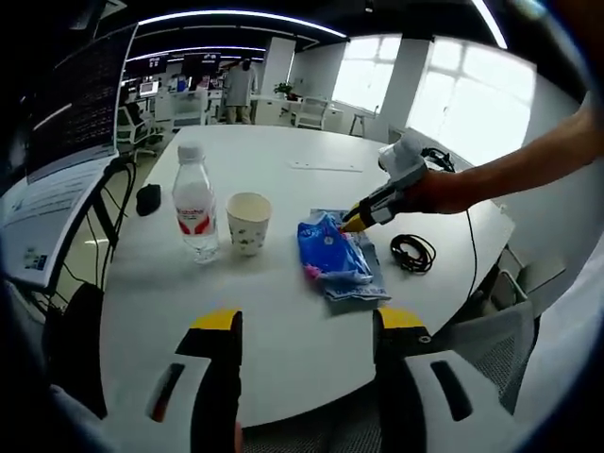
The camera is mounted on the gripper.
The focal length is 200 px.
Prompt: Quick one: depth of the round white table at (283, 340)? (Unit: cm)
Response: 21.6 centimeters

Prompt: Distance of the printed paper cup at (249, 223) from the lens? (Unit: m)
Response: 0.254 meters

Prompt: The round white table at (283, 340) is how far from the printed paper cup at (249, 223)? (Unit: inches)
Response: 6.2 inches

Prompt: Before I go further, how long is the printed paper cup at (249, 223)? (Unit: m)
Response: 0.097 meters

